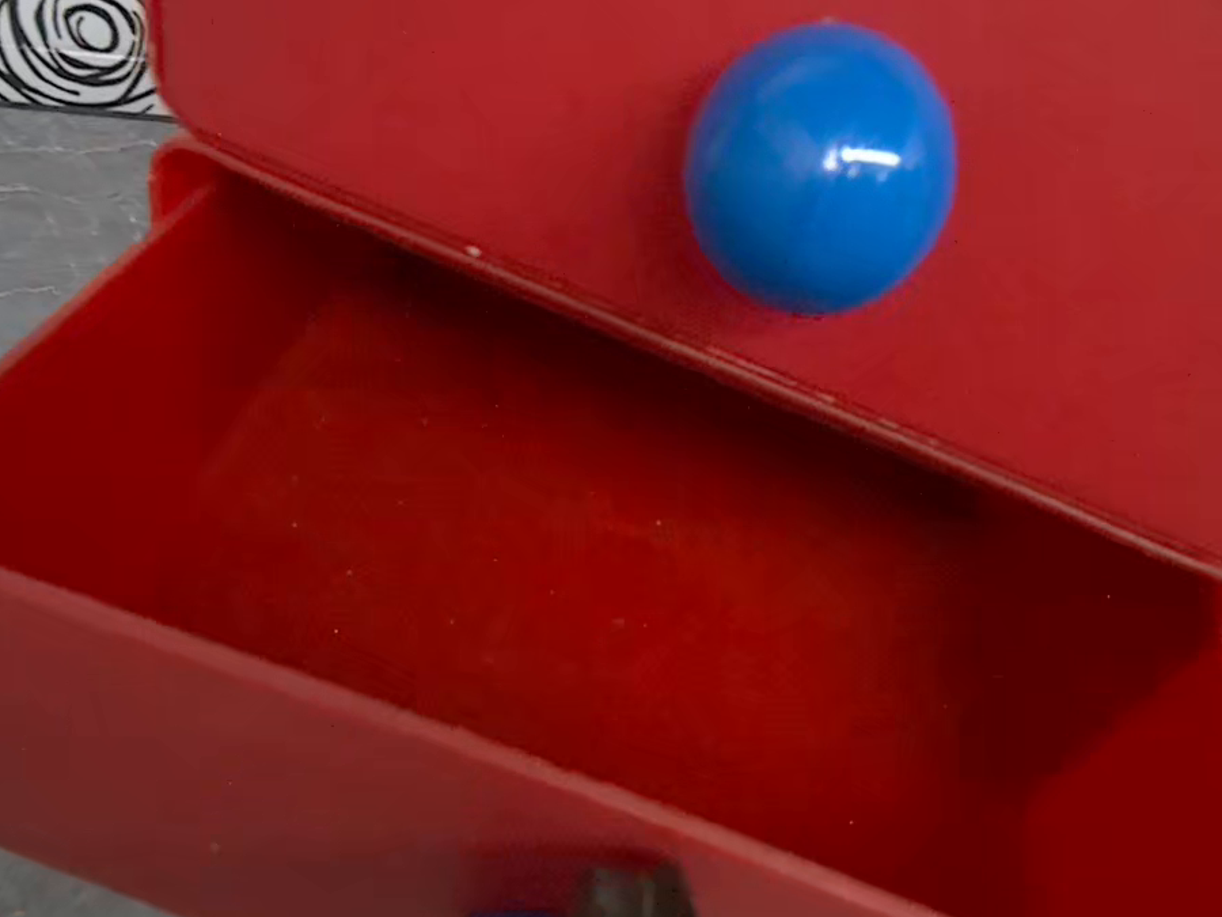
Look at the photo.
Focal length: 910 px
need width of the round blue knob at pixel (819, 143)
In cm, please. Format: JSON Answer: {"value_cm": 2.8}
